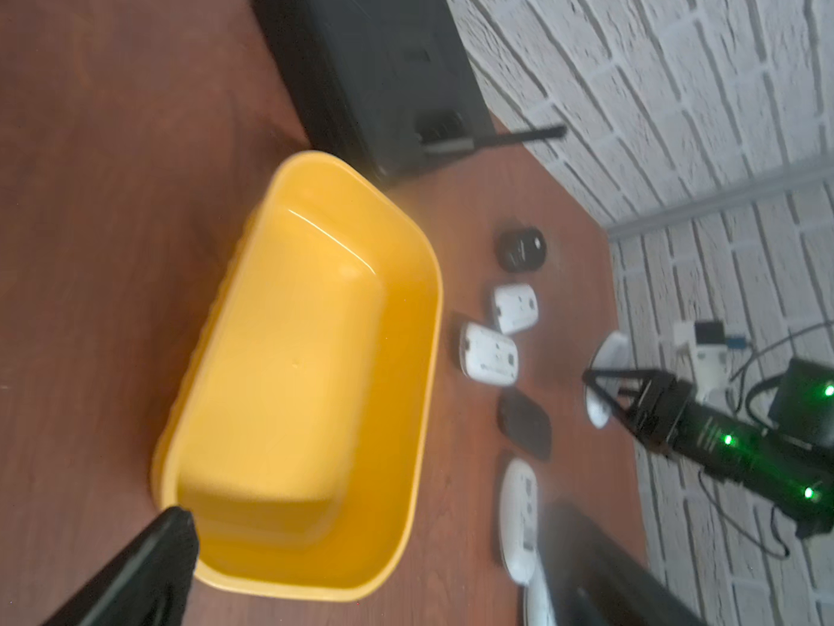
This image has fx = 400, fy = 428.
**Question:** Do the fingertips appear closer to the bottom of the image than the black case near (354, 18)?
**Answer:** Yes.

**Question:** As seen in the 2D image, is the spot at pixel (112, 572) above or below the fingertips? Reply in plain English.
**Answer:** The spot at pixel (112, 572) appears below the fingertips in the 2D image.

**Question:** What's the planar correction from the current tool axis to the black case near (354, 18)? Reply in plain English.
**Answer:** To line the gripper up with the black case near (354, 18), it should move 14 millimetres to the left and 124 millimetres up.

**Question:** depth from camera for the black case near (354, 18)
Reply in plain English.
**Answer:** The photo places the black case near (354, 18) at a depth of 335 millimetres.

